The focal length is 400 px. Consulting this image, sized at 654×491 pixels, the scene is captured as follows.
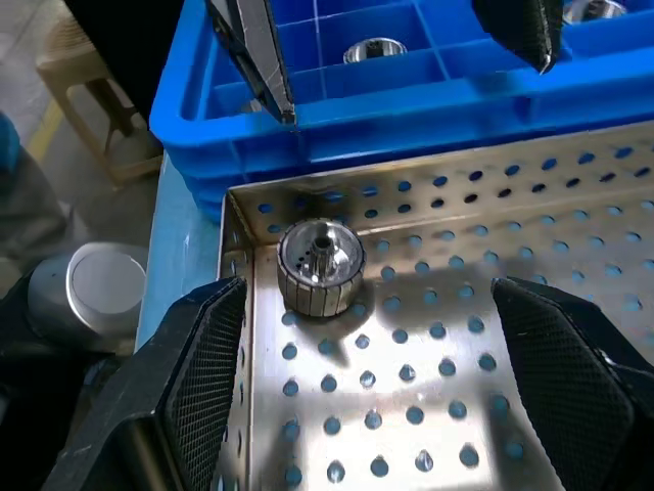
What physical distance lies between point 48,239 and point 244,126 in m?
0.861

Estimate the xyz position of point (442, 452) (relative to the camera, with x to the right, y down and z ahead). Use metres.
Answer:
(0.040, 0.066, 0.130)

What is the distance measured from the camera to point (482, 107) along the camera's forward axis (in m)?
0.146

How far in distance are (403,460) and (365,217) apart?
9.5 cm

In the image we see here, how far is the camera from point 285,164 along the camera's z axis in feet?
0.525

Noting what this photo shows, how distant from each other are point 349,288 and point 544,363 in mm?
79

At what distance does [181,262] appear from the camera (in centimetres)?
20.1

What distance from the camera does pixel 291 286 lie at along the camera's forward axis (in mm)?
152

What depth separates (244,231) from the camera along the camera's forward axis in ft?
0.575

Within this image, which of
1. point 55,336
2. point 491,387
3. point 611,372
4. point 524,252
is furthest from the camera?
point 55,336

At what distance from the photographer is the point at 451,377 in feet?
0.468

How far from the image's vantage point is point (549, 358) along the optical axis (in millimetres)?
78

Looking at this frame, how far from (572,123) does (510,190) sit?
0.112 feet

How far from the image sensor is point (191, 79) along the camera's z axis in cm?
18.5

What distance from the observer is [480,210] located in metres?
0.176

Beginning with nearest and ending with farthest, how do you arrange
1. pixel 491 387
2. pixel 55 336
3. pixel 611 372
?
pixel 611 372 → pixel 491 387 → pixel 55 336

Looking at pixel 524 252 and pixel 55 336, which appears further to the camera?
pixel 55 336

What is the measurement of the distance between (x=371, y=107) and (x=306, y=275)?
6.6 centimetres

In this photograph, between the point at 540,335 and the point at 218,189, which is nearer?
the point at 540,335

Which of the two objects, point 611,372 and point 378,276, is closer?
point 611,372

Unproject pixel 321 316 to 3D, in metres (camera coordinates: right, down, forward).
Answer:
(0.000, 0.028, 0.161)

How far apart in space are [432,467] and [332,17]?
227 mm

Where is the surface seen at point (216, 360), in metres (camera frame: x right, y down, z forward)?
(-0.020, 0.022, 0.078)
